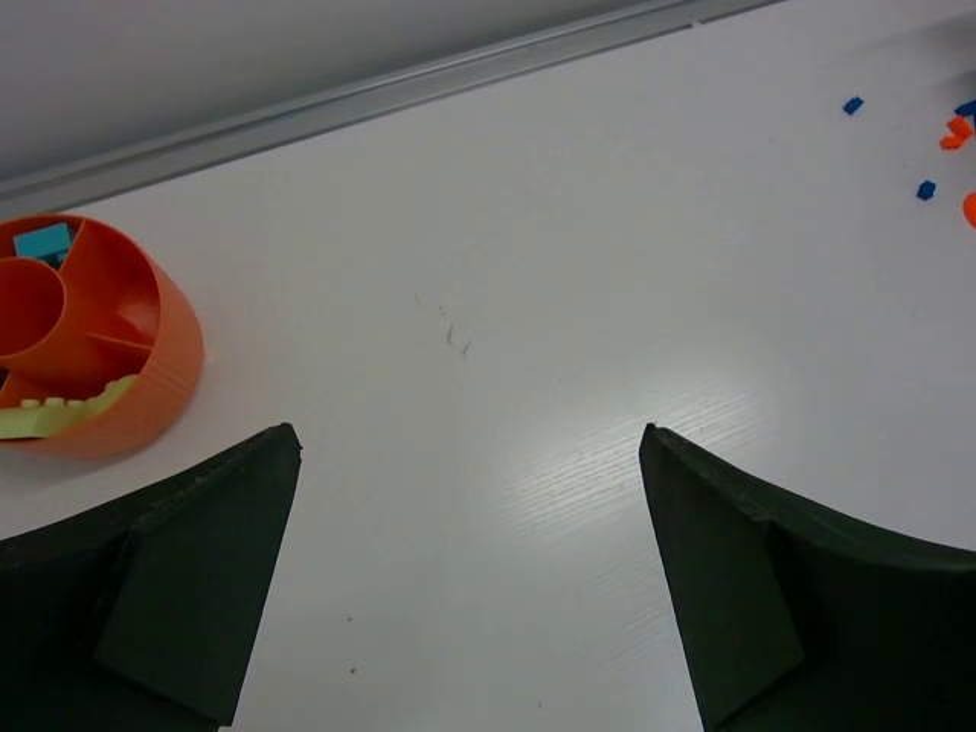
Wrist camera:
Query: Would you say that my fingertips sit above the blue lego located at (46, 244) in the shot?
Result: no
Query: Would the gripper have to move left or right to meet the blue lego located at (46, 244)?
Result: left
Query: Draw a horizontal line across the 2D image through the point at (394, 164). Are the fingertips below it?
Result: yes
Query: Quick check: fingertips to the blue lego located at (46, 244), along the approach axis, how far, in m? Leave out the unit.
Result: 0.221
